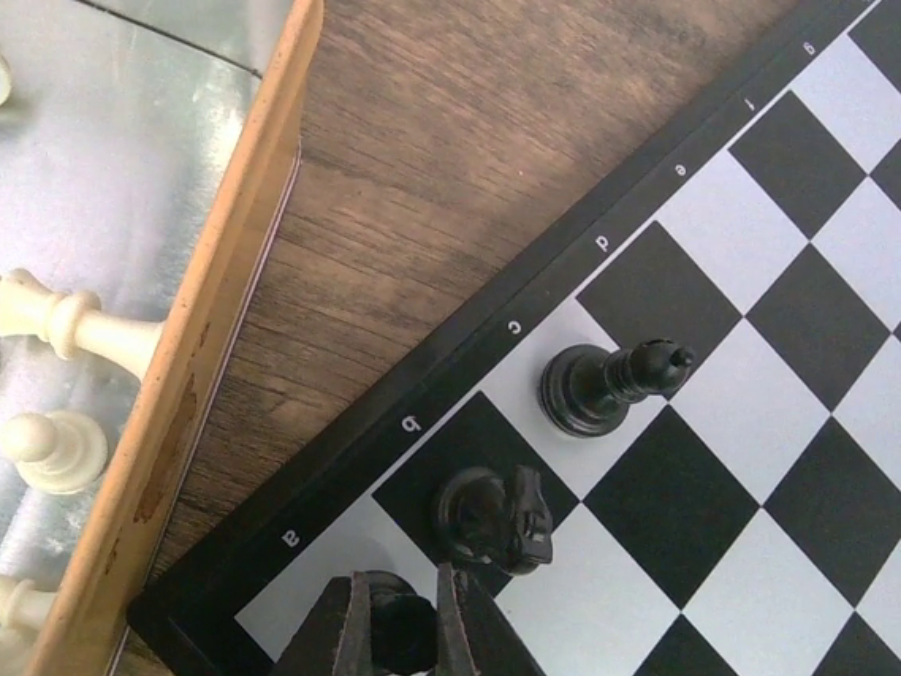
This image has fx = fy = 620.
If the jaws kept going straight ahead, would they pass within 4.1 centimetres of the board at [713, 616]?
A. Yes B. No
B
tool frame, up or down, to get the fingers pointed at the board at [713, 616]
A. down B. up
A
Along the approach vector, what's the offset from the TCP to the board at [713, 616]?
2.6 centimetres
